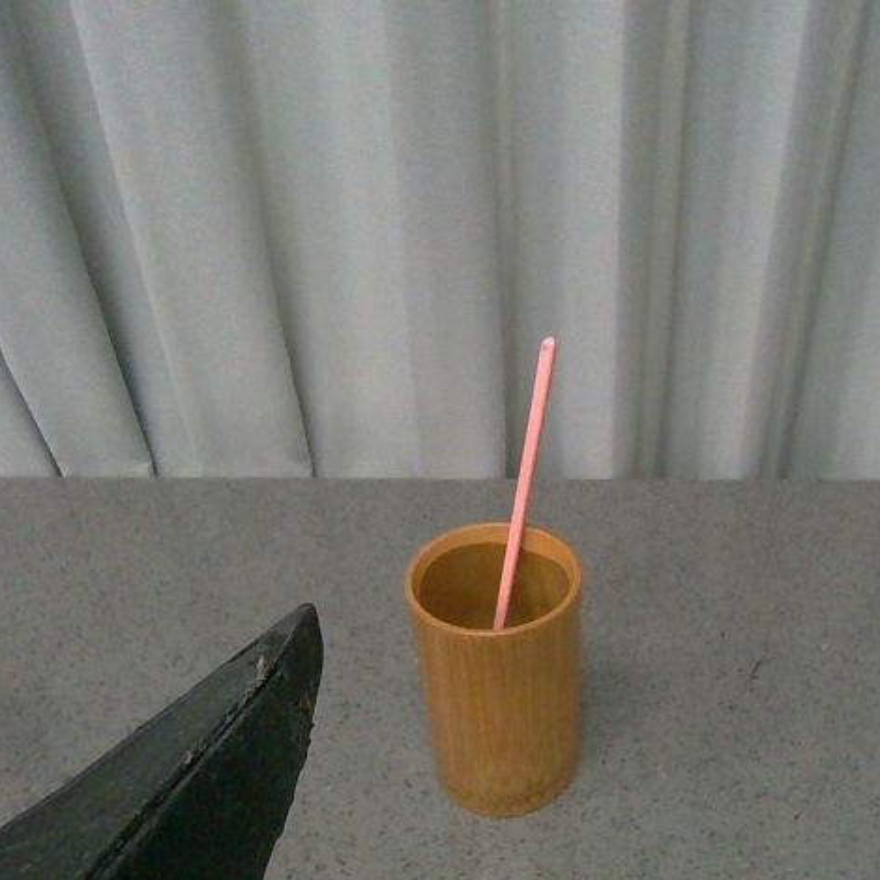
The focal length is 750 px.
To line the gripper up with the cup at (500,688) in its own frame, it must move 18.3 cm down.
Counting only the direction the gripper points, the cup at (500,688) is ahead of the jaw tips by 15.8 cm.
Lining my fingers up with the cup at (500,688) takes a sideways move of 3.1 cm left.
